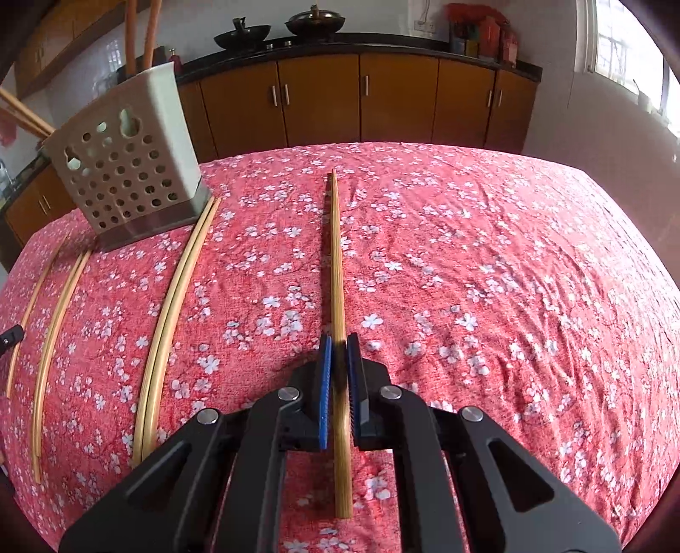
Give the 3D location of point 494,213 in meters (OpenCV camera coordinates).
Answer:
(0.143, -0.058, 0.207)

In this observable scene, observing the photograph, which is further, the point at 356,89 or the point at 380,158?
the point at 356,89

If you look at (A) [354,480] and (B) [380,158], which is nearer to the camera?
(A) [354,480]

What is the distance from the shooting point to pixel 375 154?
281 mm

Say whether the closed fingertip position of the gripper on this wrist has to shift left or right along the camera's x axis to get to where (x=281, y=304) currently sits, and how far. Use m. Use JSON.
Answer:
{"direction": "left", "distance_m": 0.035}

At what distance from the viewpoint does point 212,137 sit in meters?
1.095

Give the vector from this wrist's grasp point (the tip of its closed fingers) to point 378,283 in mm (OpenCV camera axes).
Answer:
(22, -32, 29)

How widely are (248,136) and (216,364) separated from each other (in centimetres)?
132.8

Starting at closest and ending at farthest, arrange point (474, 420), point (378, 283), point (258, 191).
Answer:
point (474, 420), point (378, 283), point (258, 191)

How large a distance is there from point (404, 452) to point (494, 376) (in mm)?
88

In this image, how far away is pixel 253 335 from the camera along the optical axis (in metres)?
0.137

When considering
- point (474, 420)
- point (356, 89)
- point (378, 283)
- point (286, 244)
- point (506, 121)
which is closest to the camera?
point (474, 420)

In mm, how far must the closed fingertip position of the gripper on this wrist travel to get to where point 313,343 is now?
16

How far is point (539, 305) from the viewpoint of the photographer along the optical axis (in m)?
0.141

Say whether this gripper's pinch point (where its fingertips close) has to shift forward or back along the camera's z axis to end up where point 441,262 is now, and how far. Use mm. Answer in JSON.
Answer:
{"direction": "forward", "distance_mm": 40}

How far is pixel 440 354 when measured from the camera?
0.128m

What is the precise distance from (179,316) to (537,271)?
259mm

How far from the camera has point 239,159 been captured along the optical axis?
0.290m

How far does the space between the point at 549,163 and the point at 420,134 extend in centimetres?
112.1

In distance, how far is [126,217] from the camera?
18.1 centimetres

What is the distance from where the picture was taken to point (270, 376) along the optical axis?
122mm

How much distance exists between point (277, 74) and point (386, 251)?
1.225 metres

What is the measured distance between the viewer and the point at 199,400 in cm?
11.2

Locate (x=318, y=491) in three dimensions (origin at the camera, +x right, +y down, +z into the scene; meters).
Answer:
(-0.009, 0.093, 0.085)

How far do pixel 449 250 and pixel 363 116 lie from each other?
126.9cm

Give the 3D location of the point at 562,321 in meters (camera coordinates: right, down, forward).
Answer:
(0.151, 0.031, 0.128)

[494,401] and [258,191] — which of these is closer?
[494,401]
